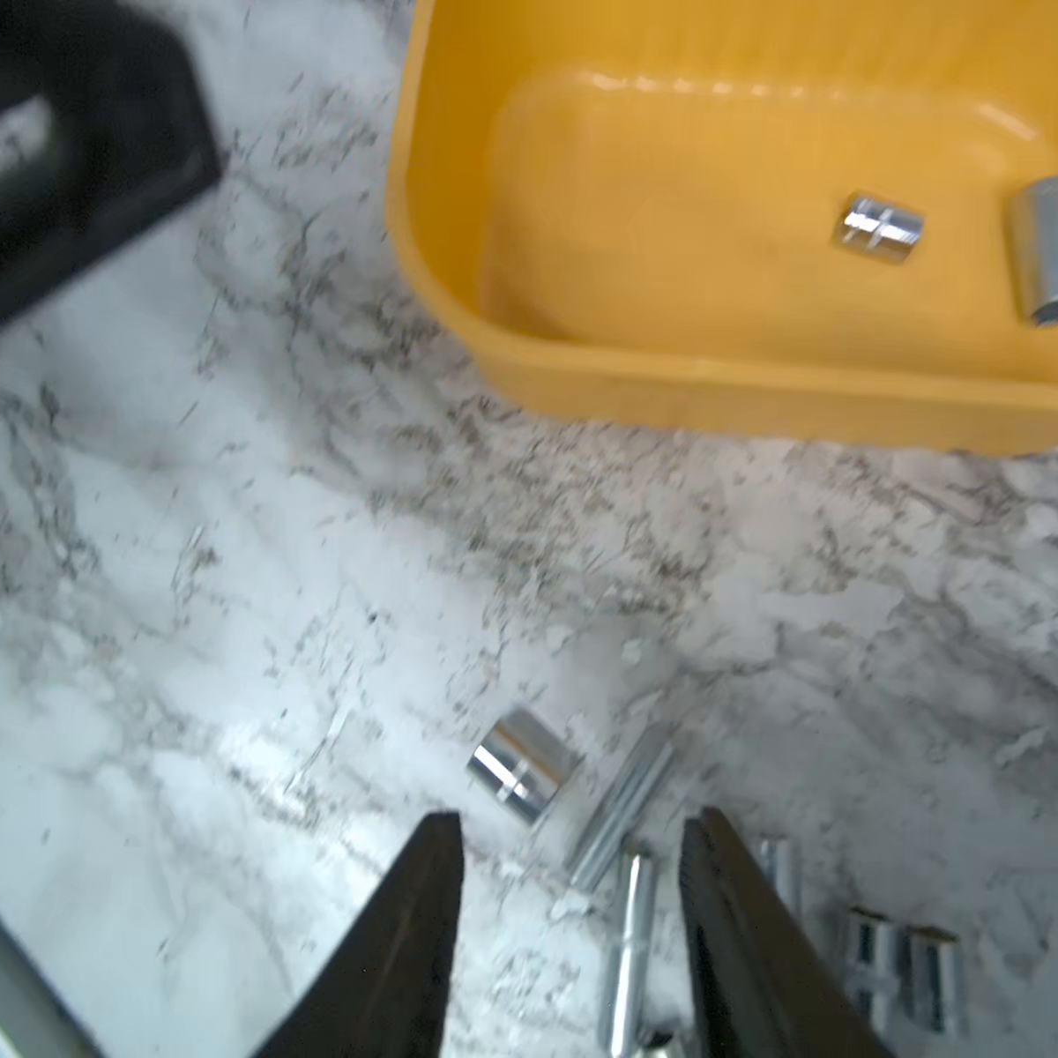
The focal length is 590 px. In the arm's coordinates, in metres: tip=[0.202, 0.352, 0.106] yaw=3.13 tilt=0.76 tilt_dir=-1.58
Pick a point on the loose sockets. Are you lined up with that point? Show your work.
Loose sockets: at (526, 766)
Going straight down, the gripper lands at: (575, 783)
Error right in the picture ≈ -0.015 m
Error up in the picture ≈ 0.005 m
Picture right, in the arm's axes = (cos(yaw), sin(yaw)) = (cos(3.13), sin(3.13)) = (-1.000, 0.012)
Picture up, in the arm's axes = (-sin(yaw), cos(yaw)) = (-0.012, -1.000)
Move = error right × picture right + error up × picture up = -0.015 × (-1.000, 0.012) + 0.005 × (-0.012, -1.000) = (0.015, -0.005) m
Goal = tip + move = (0.202, 0.352) + (0.015, -0.005) = (0.217, 0.347) m
Distance to move = √(0.015² + (-0.005)²) = 0.016 m
Lined up (within 0.02 m)? 0.016 < 0.02, so yes
